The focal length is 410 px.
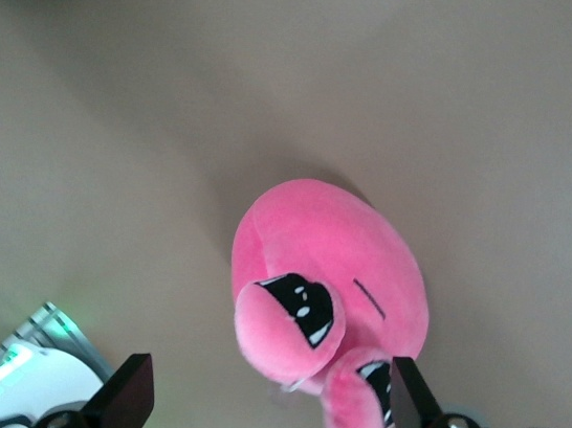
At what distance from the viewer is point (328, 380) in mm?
220

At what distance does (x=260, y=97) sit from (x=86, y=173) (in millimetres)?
221

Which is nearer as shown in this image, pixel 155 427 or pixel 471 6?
pixel 471 6

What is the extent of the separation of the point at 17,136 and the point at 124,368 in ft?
1.439

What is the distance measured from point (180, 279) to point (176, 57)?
0.765 feet

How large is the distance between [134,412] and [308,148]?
0.282m

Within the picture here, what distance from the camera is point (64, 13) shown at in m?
0.412

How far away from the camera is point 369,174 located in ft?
1.200

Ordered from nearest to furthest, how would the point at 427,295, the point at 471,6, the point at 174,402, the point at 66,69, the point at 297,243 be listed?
the point at 297,243
the point at 471,6
the point at 427,295
the point at 66,69
the point at 174,402

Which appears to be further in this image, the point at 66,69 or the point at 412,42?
the point at 66,69

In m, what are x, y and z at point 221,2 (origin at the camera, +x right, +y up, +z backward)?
(-0.057, 0.189, -0.364)

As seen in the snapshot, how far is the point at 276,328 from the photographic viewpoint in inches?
8.07

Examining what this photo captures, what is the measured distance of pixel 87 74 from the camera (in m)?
0.422

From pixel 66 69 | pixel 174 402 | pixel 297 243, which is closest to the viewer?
pixel 297 243

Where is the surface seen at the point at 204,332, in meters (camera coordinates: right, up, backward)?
(-0.093, -0.136, -0.468)

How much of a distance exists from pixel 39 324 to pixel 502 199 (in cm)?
57.3

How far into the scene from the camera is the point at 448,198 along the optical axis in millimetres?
351

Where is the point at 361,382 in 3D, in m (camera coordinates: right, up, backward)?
(0.041, -0.090, -0.213)

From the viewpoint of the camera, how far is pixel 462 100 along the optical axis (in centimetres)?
32.8

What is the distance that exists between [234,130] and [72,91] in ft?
0.606

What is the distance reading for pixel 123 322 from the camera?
1.637ft

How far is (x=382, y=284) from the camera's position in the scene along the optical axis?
0.265 metres

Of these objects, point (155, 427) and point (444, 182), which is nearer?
point (444, 182)
